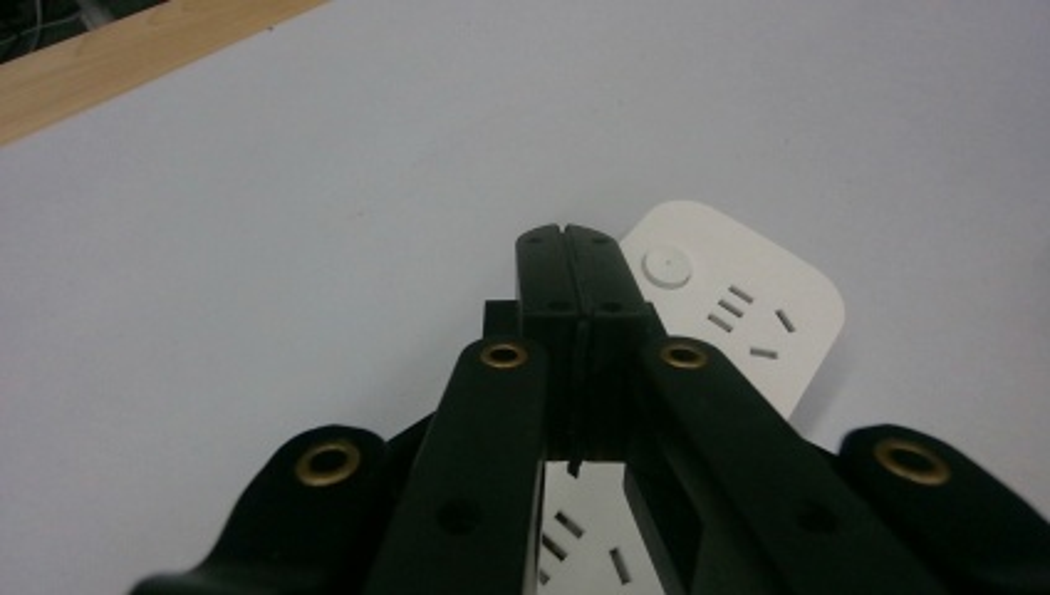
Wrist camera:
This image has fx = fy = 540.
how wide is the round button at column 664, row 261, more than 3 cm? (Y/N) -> N.
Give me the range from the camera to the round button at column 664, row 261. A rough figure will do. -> 16 cm.
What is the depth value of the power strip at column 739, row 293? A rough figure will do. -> 16 cm.
